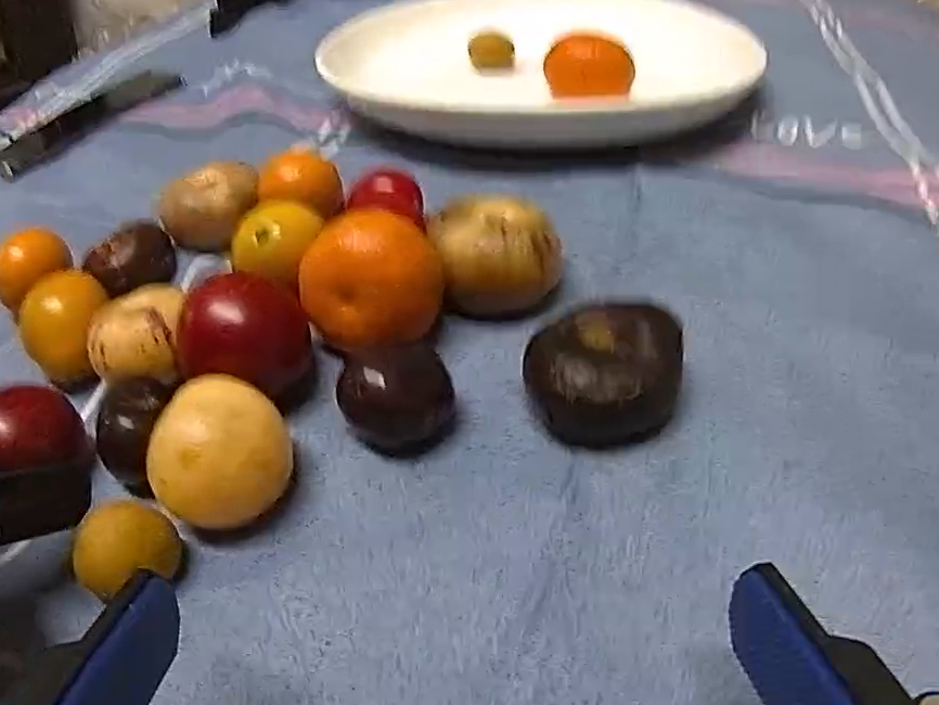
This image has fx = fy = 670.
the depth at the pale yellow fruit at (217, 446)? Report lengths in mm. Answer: It's about 151 mm away.
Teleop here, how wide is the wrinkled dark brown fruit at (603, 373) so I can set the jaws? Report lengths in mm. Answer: That'd be about 42 mm.
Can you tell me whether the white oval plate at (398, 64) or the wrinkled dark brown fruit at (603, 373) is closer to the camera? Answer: Pretty sure it's the wrinkled dark brown fruit.
